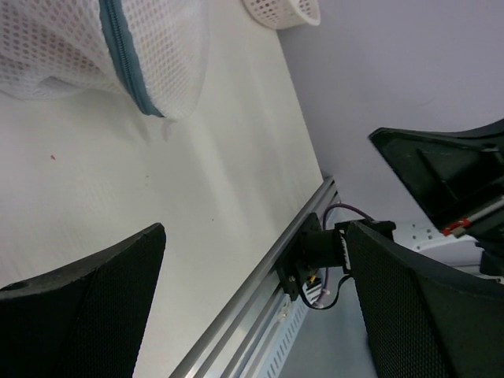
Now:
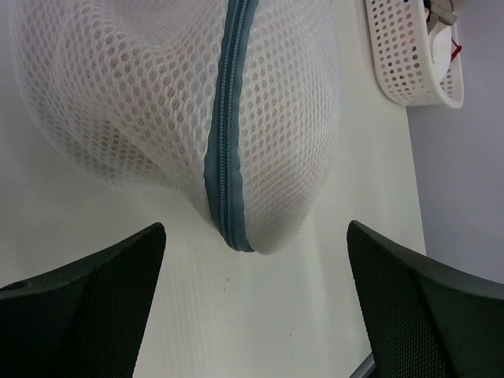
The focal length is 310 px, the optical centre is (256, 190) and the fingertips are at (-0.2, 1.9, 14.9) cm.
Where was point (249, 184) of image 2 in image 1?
[138, 43]
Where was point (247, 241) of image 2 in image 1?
[150, 99]
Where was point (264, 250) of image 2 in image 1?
[168, 109]
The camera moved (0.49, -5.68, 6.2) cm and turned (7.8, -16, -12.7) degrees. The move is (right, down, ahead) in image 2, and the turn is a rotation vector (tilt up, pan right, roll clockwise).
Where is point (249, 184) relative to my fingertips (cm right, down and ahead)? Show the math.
Match in image 1: (138, 43)
Lens distortion: small
Corrected for the turn = (138, 43) rotated by (-7.8, 16, 12.7) degrees = (259, 87)
Disparity in y = 87 - 184 = -97 px
Pixels from centre = 87 - 190 = -103 px
Depth = (focal length * move down - pixels from centre * move ahead) / disparity = (310 * (-5.68) - (-103) * 6.2) / (-97) = (-1760.8 - (-638.6)) / (-97) = -1122.2 / (-97) = 11.6 cm
Right of the camera = (x - centre x) * depth / focal length = (249 - 256) * 11.6 / 310 = -0.3 cm
Down from the camera = (y - centre y) * depth / focal length = (184 - 190) * 11.6 / 310 = -0.2 cm
Offset = (right, down, depth) - fingertips = (-0.3, -0.2, 11.6) - (-0.2, 1.9, 14.9) = (-0.1, -2.1, -3.3) cm
Between the fingers? no
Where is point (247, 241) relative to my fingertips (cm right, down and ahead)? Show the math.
Match in image 1: (150, 99)
Lens distortion: small
Corrected for the turn = (150, 99) rotated by (-7.8, 16, 12.7) degrees = (258, 136)
Disparity in y = 136 - 241 = -105 px
Pixels from centre = 136 - 190 = -54 px
Depth = (focal length * move down - pixels from centre * move ahead) / disparity = (310 * (-5.68) - (-54) * 6.2) / (-105) = (-1760.8 - (-334.8)) / (-105) = -1426 / (-105) = 13.6 cm
Right of the camera = (x - centre x) * depth / focal length = (247 - 256) * 13.6 / 310 = -0.4 cm
Down from the camera = (y - centre y) * depth / focal length = (241 - 190) * 13.6 / 310 = 2.2 cm
Offset = (right, down, depth) - fingertips = (-0.4, 2.2, 13.6) - (-0.2, 1.9, 14.9) = (-0.2, 0.3, -1.3) cm
Between the fingers? yes
